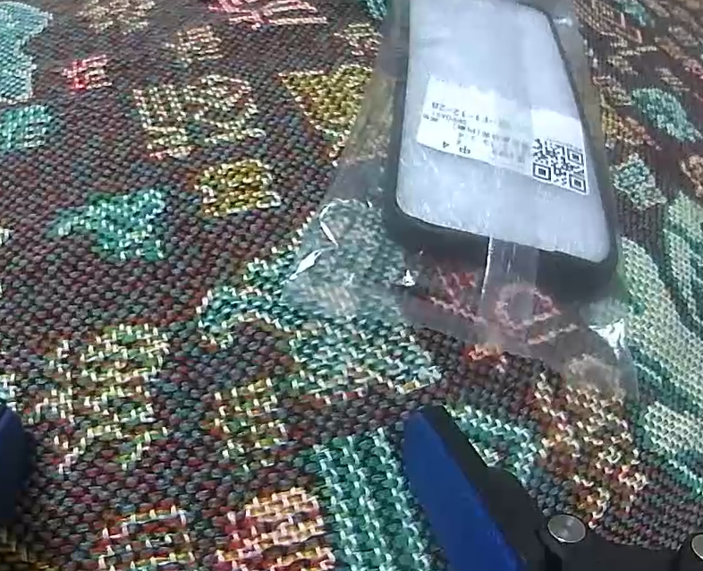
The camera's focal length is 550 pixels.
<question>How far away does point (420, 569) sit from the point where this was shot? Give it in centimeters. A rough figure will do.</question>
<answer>11 cm</answer>
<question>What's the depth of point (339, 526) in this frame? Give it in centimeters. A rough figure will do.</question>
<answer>11 cm</answer>
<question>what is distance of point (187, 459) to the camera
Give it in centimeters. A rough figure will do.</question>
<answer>11 cm</answer>
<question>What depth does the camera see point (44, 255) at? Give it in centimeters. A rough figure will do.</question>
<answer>13 cm</answer>
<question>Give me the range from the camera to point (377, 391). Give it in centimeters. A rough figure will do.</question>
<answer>13 cm</answer>
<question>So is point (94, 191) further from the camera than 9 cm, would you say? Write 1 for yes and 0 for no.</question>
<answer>1</answer>
